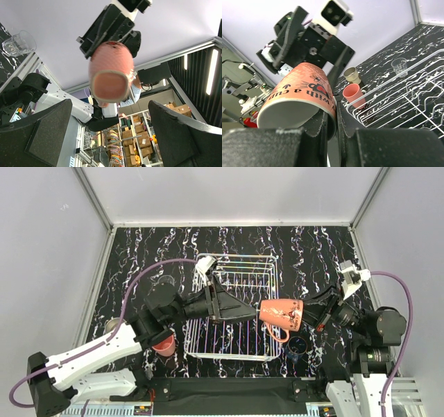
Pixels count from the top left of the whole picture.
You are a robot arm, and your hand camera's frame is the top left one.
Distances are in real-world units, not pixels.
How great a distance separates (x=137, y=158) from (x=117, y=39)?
356.5 centimetres

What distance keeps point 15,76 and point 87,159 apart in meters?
0.609

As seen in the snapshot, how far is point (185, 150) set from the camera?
0.075m

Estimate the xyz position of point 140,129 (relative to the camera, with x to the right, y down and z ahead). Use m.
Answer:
(0.838, 1.265, 3.879)

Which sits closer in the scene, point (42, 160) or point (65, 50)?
point (42, 160)

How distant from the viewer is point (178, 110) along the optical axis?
3808 millimetres

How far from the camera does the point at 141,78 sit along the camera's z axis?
940mm

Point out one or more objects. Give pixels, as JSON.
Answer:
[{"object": "clear glass", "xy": [19, 43]}]

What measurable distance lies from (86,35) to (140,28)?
1.550 ft

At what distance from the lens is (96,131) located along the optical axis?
0.532 meters

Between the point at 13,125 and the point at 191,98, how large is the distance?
183.51 inches

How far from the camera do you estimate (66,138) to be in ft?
2.340

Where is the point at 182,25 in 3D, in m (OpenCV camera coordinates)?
(0.352, -0.295, 0.665)

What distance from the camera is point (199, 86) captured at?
3.429 metres

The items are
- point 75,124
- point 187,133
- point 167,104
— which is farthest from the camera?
point 167,104

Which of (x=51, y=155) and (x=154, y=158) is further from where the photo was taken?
(x=154, y=158)

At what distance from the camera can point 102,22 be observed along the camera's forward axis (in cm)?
22.4

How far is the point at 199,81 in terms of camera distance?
335.5 cm
